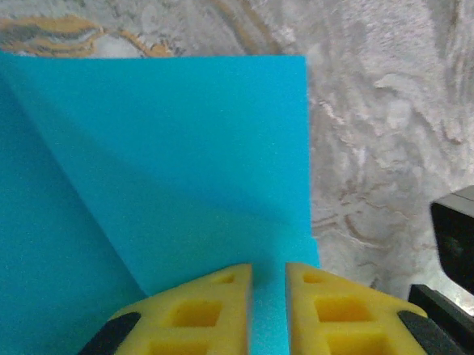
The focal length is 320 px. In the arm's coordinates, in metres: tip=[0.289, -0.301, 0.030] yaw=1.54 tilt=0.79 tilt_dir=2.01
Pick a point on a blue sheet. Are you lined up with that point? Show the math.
Blue sheet: at (171, 160)
Spot straight below the gripper: (239, 265)
Offset right in the image ≈ -0.023 m
Offset up in the image ≈ 0.036 m
Image right, in the arm's axes = (cos(yaw), sin(yaw)) = (cos(1.54), sin(1.54)) = (0.031, 1.000)
Image up, in the arm's axes = (-sin(yaw), cos(yaw)) = (-1.000, 0.031)
Move = offset right × image right + offset up × image up = -0.023 × (0.031, 1.000) + 0.036 × (-1.000, 0.031) = (-0.037, -0.022) m
Target = tip + move = (0.289, -0.301) + (-0.037, -0.022) = (0.252, -0.323) m
Length of the move = √((-0.037)² + (-0.022)²) = 0.043 m
Lined up (within 0.02 m)? 0.043 ≥ 0.02, so no
